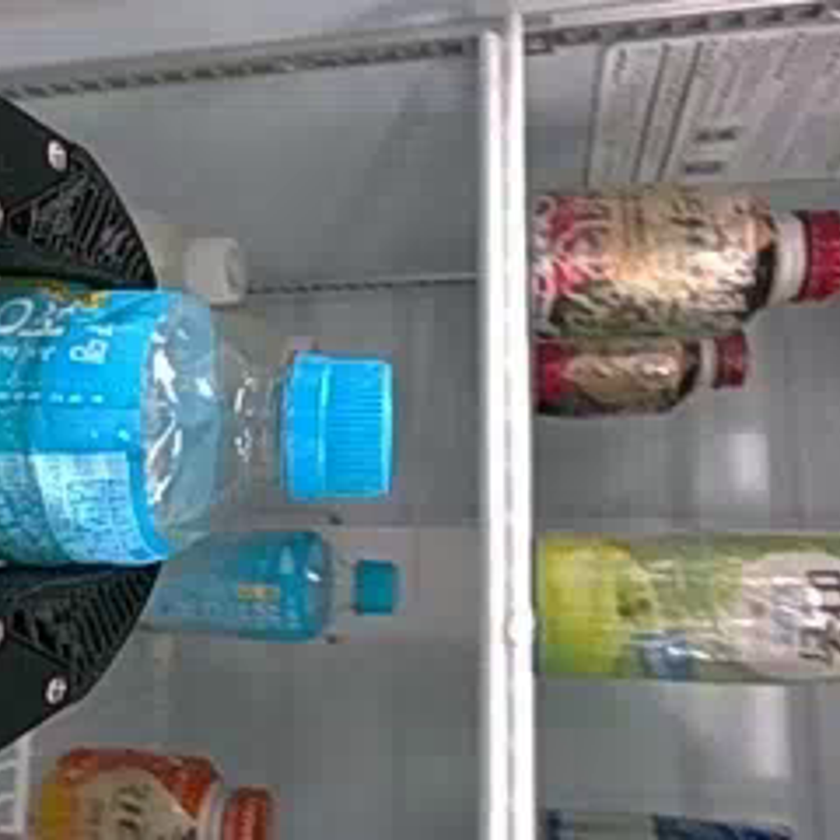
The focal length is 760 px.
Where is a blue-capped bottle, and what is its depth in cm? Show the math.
Pixel: (264, 586)
Edge pixels: (271, 533), (271, 638)
Size in pixels = 638 − 533 = 105 px
Real size ≈ 5.8 cm
Depth = focal length × real size ÷ size in pixels = 760 × 5.8 ÷ 105 = 42.0 cm
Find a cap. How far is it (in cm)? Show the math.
Pixel: (337, 393)
Edge pixels: (339, 358), (339, 495)
Size in pixels = 495 − 358 = 137 px
Real size ≈ 3.0 cm
Depth = focal length × real size ÷ size in pixels = 760 × 3.0 ÷ 137 = 16.6 cm
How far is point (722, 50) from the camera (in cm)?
31.9
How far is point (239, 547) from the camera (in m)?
0.430
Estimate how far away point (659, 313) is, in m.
0.306
